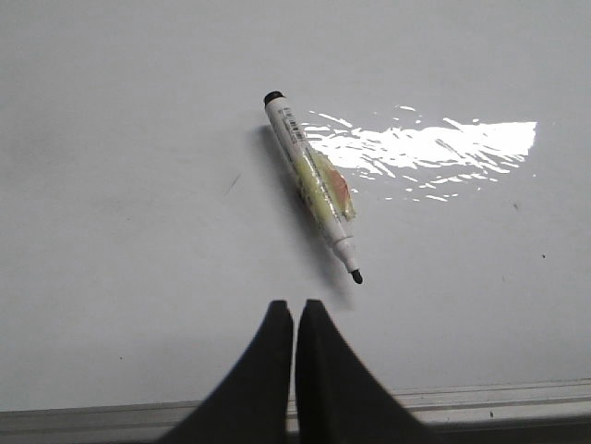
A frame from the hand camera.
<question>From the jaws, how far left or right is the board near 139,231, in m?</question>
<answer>left 0.091 meters</answer>
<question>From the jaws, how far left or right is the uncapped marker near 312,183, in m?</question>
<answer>right 0.012 meters</answer>
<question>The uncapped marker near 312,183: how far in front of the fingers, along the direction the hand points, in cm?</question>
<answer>15.3 centimeters</answer>
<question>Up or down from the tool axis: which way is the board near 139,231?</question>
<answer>down</answer>
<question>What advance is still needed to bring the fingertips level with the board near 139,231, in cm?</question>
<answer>15.4 centimeters</answer>
